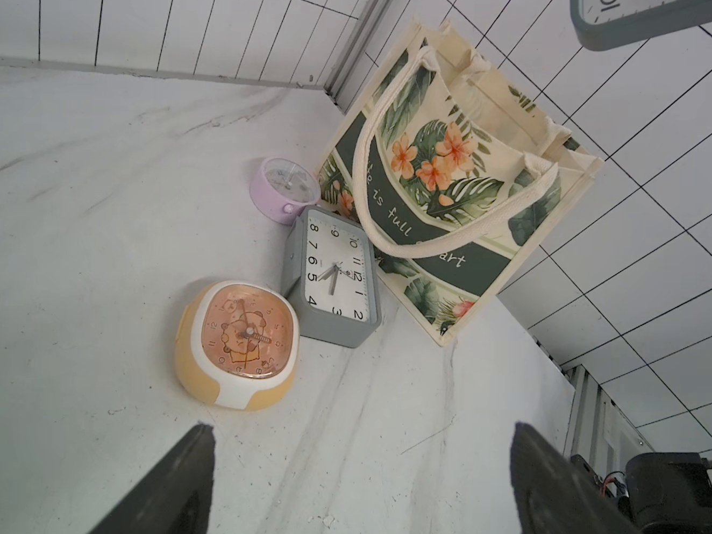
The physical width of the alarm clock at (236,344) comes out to 9.5 cm.
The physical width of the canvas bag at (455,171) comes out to 26.0 cm.
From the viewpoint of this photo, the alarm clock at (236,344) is 28.7 cm away.
